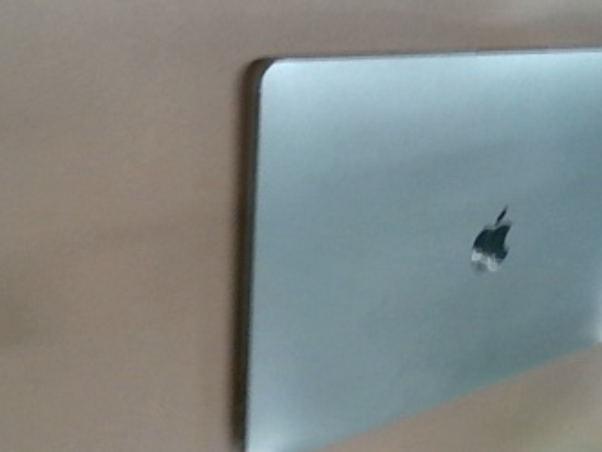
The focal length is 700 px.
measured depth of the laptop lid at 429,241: 38 cm
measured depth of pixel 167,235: 30 cm
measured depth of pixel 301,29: 30 cm
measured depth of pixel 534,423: 53 cm
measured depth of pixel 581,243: 46 cm
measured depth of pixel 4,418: 29 cm
